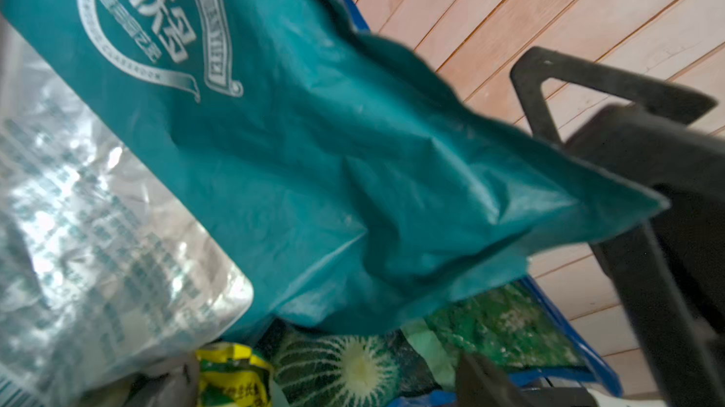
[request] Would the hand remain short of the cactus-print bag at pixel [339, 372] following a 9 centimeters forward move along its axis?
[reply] no
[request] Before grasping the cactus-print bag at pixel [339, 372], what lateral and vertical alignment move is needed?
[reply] The offset is 0.5 centimeters to the right and 5.4 centimeters down.
